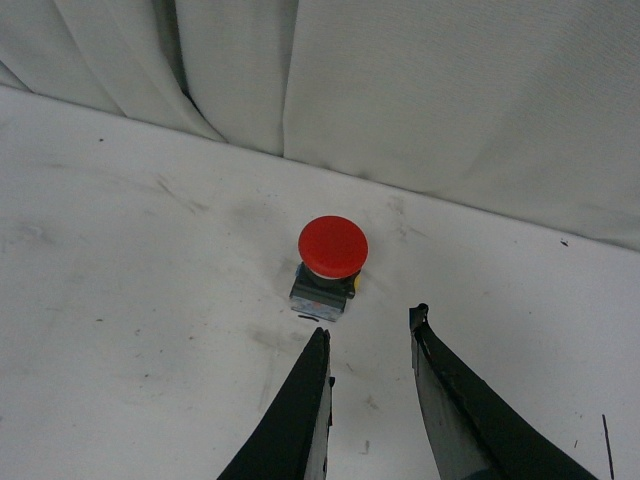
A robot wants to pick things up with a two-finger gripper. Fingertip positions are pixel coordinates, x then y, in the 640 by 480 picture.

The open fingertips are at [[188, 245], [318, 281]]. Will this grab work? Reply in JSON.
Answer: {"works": false, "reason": "finger_hits_object"}

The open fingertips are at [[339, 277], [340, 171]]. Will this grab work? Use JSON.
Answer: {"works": false, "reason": "finger_hits_object"}

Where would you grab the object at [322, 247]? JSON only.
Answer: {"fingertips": [[278, 254], [374, 282]]}

